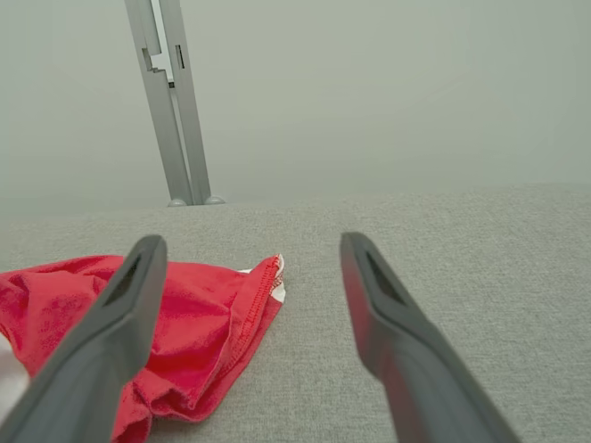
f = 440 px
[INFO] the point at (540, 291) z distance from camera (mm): 316
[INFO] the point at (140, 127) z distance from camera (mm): 714
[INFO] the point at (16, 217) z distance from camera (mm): 790
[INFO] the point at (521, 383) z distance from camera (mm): 250
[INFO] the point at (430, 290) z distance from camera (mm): 318
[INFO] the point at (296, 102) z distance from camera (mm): 702
